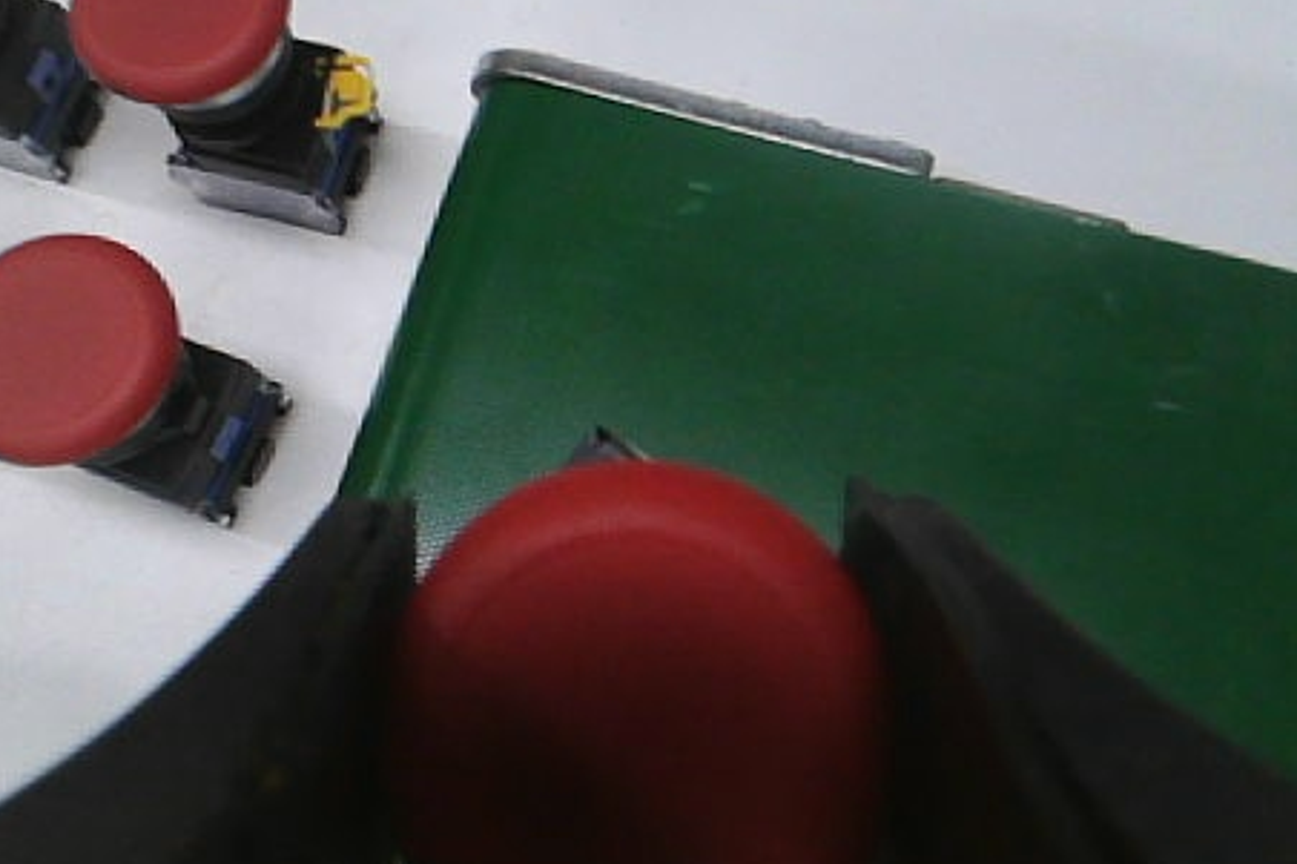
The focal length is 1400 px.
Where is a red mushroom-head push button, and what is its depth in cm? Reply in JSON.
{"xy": [638, 773], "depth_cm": 10.2}
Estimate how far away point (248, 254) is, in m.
0.30
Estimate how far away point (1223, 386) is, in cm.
22.3
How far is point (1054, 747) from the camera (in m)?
0.08
